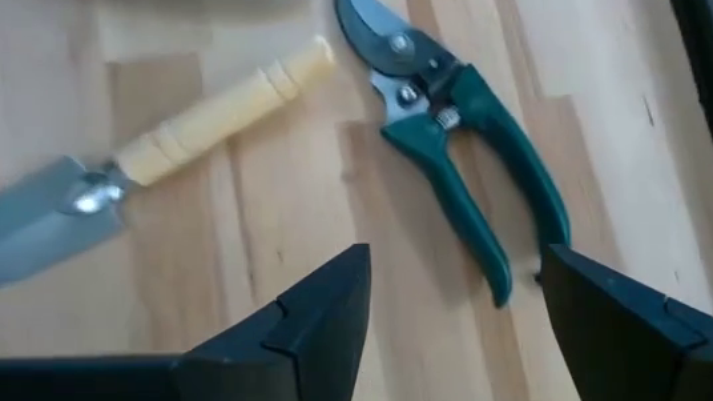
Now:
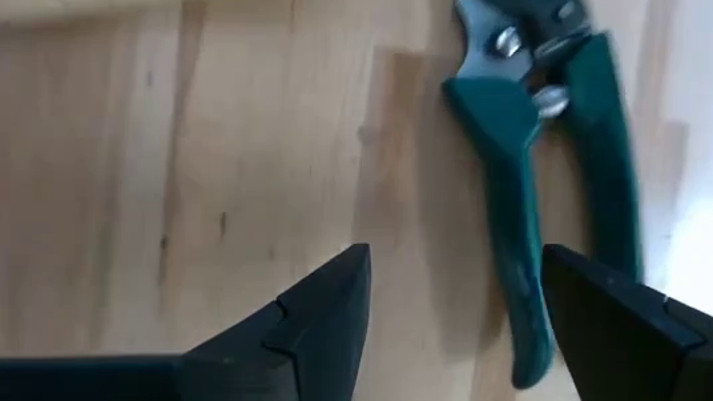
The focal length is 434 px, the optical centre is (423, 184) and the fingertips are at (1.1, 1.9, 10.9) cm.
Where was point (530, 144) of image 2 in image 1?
[444, 148]
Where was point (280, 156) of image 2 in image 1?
[300, 208]
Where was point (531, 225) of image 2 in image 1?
[464, 196]
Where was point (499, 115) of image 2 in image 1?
[419, 138]
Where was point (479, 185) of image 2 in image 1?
[428, 184]
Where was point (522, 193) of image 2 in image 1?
[450, 179]
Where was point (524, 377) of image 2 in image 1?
[499, 298]
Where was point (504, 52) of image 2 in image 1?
[409, 100]
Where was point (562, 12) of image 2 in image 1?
[432, 65]
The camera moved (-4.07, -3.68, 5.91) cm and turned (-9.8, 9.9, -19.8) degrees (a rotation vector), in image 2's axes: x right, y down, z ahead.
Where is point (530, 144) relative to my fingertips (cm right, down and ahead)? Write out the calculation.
In image 1: (444, 148)
Lens distortion: small
Without the rotation = (444, 148) rotated by (9.8, -9.9, 19.8) degrees = (394, 69)
Shift in x = 394 − 530 = -136 px
Pixels from centre = 394 − 423 = -29 px
Depth = (focal length × move right − pixels from centre × move ahead) ÷ shift = (434 × (-4.07) − (-29) × 5.91) ÷ (-136) = (-1766.38 − (-171.39)) ÷ (-136) = -1594.99 ÷ (-136) = 11.7 cm
Right of the camera = (x − centre x) × depth ÷ focal length = (530 − 423) × 11.7 ÷ 434 = 2.9 cm
Down from the camera = (y − centre y) × depth ÷ focal length = (144 − 184) × 11.7 ÷ 434 = -1.1 cm
Offset = (right, down, depth) − fingertips = (2.9, -1.1, 11.7) − (1.1, 1.9, 10.9) = (1.8, -3.0, 0.8) cm
If I closed now, would that point be between the fingertips? no
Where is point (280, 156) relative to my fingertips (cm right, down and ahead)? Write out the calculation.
In image 1: (300, 208)
Lens distortion: small
Without the rotation = (300, 208) rotated by (9.8, -9.9, 19.8) degrees = (225, 73)
Shift in y = 73 − 156 = -83 px
Pixels from centre = 73 − 184 = -111 px
Depth = (focal length × move down − pixels from centre × move ahead) ÷ shift = (434 × (-3.68) − (-111) × 5.91) ÷ (-83) = (-1597.12 − (-656.01)) ÷ (-83) = -941.11 ÷ (-83) = 11.3 cm
Right of the camera = (x − centre x) × depth ÷ focal length = (280 − 423) × 11.3 ÷ 434 = -3.7 cm
Down from the camera = (y − centre y) × depth ÷ focal length = (156 − 184) × 11.3 ÷ 434 = -0.7 cm
Offset = (right, down, depth) − fingertips = (-3.7, -0.7, 11.3) − (1.1, 1.9, 10.9) = (-4.8, -2.6, 0.4) cm
If I closed now, would that point be between the fingertips? no
